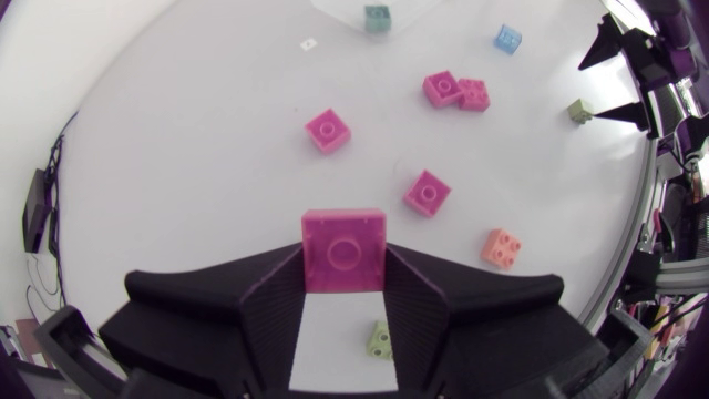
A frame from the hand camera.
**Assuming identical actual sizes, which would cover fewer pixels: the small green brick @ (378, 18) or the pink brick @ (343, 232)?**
the small green brick

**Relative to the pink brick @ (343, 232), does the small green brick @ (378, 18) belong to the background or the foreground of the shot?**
the background

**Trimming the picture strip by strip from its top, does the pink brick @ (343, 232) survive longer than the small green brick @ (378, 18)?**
yes

